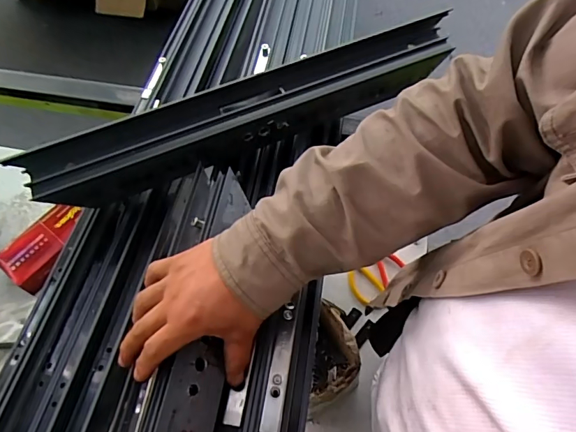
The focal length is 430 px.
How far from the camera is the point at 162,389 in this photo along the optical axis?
14.25 inches

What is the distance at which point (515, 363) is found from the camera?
23.6 cm

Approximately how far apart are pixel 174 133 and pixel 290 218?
21.4 cm

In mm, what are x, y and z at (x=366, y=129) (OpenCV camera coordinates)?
(62, -69, 341)

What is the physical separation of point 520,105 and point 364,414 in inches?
22.31

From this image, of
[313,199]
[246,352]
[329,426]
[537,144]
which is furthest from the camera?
[329,426]

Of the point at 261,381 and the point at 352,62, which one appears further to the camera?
the point at 352,62

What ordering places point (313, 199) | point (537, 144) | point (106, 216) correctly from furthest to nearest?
point (106, 216) → point (313, 199) → point (537, 144)

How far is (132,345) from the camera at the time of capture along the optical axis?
0.375 metres

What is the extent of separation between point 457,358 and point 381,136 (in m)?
0.166

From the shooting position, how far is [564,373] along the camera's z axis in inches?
8.21

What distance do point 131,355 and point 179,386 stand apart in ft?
0.172

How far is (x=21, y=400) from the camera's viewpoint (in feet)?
1.401

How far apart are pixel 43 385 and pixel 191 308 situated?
0.696 feet

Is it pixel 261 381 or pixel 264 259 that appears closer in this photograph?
pixel 264 259

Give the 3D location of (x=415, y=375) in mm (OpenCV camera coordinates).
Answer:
(92, 116, 312)

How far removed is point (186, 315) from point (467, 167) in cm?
24.6

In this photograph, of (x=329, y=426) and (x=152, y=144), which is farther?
(x=329, y=426)

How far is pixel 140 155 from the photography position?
46.9 cm

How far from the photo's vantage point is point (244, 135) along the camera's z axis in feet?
1.666

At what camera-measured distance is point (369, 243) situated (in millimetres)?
348

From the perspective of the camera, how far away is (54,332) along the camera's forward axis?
461 millimetres

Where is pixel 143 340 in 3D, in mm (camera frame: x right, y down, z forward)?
(-124, 107, 369)
